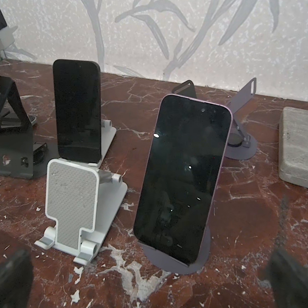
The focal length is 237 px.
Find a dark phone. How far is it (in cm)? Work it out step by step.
Location: (183, 178)
Edge pixels: (163, 252), (199, 100)
Span in pixels = √((199 − 163)² + (252 − 100)²) = 156 px
Physical span ≈ 14.3 cm
Depth = focal length × physical span ÷ span in pixels = 237 × 14.3 ÷ 156 = 21.7 cm
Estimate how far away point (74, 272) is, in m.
0.262
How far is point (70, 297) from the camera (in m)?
0.245
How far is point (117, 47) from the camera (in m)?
0.676
